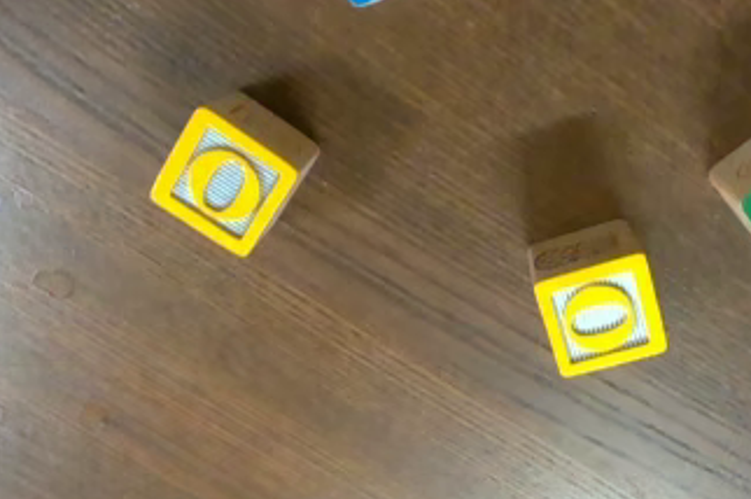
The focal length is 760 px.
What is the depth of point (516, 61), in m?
0.208
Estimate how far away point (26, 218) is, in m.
0.239
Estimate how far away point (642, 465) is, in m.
0.257
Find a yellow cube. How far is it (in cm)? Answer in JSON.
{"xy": [591, 269], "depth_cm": 19.9}
